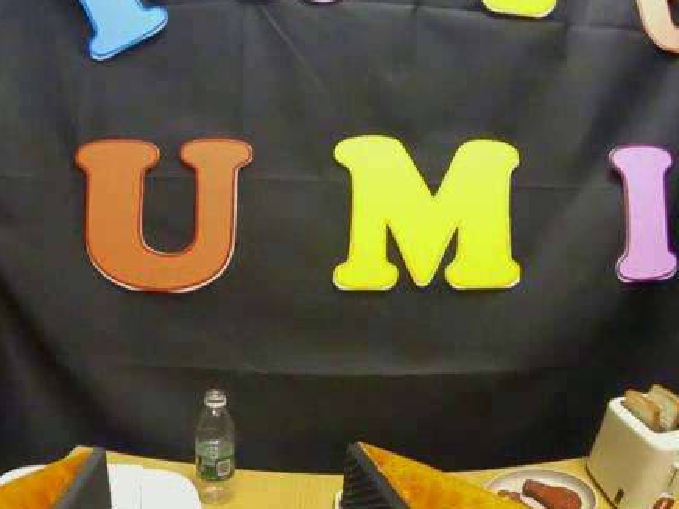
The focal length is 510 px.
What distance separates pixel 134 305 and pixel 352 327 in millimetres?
373

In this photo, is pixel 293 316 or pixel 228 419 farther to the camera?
pixel 293 316

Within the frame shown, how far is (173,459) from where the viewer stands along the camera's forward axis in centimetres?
80.5

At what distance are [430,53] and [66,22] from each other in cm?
68.2

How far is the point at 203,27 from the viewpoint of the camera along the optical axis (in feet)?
2.541

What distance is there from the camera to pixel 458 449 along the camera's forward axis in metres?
0.875

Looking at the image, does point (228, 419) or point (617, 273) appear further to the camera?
point (617, 273)

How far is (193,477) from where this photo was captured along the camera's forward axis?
673 mm

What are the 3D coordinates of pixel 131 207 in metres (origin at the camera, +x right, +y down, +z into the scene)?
(-0.346, -0.089, 0.777)

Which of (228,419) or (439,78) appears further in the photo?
(439,78)

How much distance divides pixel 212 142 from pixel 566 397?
0.847m

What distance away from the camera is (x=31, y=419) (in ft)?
2.557

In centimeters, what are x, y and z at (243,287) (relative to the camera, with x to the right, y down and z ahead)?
(-15.7, 6.2, 81.1)

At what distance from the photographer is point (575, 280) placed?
85.7 cm

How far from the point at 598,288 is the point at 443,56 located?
0.559 meters

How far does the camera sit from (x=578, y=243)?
854mm

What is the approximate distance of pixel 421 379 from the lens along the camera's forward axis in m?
0.857

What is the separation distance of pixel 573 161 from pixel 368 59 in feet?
1.423

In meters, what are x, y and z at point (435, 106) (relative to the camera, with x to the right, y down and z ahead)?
(0.175, -0.286, 0.822)

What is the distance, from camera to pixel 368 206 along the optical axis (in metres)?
0.825

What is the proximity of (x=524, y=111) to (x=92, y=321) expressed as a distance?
2.903 feet
